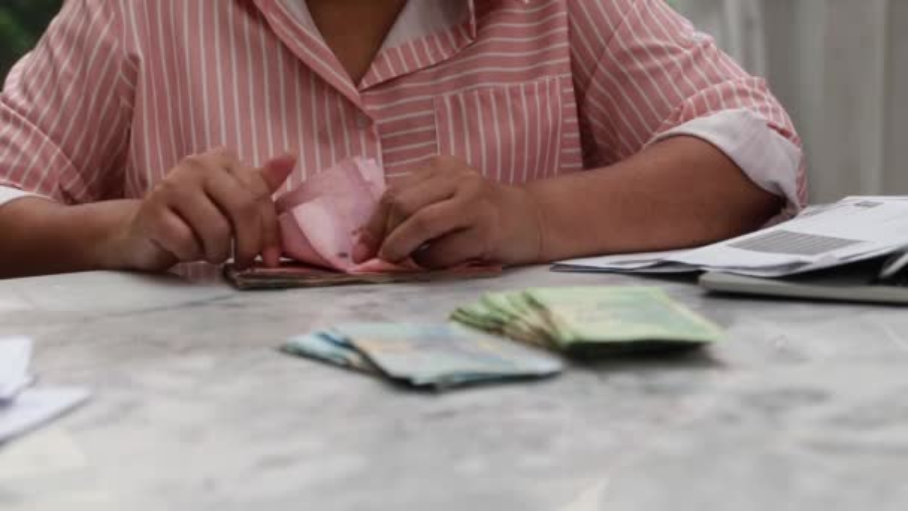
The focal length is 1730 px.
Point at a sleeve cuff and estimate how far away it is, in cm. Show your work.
Position in the image: (750, 150)
Endpoints: (696, 118), (796, 178)
Span in pixels = √((796 − 696)² + (178 − 118)²) = 117 px
Physical span ≈ 10.3 cm
Distance from the camera = focal length × physical span ÷ span in pixels = 1730 × 10.3 ÷ 117 = 152.3 cm
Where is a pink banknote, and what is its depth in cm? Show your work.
Position in the image: (333, 217)
Endpoints: (309, 263), (365, 159)
Span in pixels = √((365 − 309)² + (263 − 159)²) = 118 px
Physical span ≈ 8.9 cm
Distance from the camera = focal length × physical span ÷ span in pixels = 1730 × 8.9 ÷ 118 = 130.5 cm
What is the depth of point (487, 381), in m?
0.97
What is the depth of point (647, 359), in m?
1.01
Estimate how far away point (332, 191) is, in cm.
130.8
